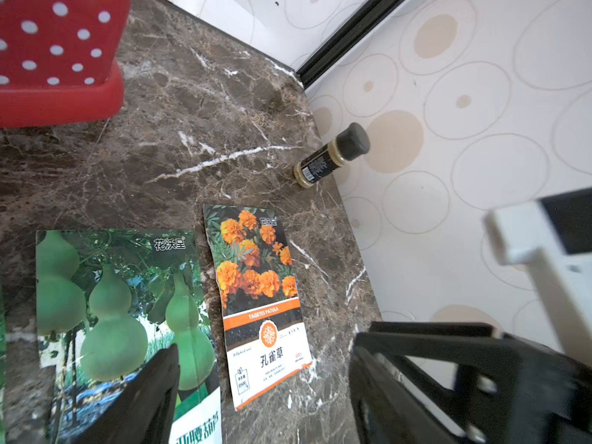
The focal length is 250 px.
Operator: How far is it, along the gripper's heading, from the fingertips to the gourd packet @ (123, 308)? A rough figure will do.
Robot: Roughly 70 mm
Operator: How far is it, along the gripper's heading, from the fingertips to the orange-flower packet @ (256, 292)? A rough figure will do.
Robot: Roughly 142 mm
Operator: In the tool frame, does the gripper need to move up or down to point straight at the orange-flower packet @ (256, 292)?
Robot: Down
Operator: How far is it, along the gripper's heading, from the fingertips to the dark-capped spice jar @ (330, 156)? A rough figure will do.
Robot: Roughly 271 mm
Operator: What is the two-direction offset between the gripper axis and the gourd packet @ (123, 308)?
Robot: Left: 97 mm, down: 43 mm
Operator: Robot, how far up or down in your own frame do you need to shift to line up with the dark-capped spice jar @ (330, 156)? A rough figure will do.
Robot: Up: 11 mm
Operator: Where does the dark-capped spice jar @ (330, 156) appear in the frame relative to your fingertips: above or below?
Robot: Above
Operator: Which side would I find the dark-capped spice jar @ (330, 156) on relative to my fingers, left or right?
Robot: Right
